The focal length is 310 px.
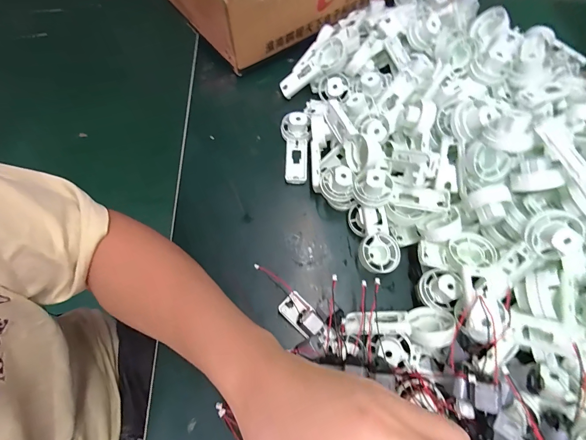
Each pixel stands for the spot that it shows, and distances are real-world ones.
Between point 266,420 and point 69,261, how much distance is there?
19.7 centimetres

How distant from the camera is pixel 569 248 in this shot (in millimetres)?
245

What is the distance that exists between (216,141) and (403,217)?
0.806 feet

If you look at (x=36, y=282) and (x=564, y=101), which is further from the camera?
(x=564, y=101)

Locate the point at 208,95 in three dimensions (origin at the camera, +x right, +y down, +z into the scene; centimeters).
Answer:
(-11.5, -16.9, 42.4)

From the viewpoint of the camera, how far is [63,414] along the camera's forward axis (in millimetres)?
287

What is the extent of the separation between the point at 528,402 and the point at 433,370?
6.8 cm

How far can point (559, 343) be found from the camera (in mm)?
233

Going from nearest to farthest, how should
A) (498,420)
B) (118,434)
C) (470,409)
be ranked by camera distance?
(498,420) → (470,409) → (118,434)

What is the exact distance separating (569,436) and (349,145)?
0.295 meters

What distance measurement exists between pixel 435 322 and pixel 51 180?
0.367 m

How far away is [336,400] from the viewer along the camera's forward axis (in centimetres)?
16.2

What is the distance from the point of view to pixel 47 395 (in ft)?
0.895

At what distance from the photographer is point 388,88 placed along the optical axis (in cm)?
36.8

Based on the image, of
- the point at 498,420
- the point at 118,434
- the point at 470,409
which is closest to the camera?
the point at 498,420

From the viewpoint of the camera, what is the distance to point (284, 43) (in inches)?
17.15

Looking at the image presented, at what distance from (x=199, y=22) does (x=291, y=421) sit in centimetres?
46.1

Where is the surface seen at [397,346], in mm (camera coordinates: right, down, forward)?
(90, 110, 271)

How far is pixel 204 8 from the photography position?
14.75 inches

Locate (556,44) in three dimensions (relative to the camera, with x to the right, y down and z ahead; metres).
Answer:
(0.388, -0.259, 0.458)

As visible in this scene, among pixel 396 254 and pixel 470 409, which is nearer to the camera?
pixel 470 409

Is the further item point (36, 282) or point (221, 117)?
point (221, 117)

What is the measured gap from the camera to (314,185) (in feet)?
1.140
